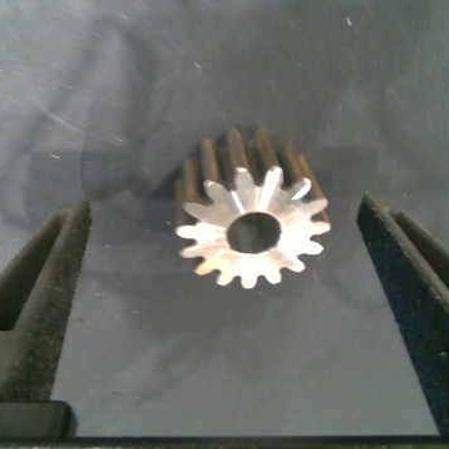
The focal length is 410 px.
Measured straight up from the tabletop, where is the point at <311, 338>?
Relative to the tabletop, the height of the point at <311, 338> is 0.0 centimeters.
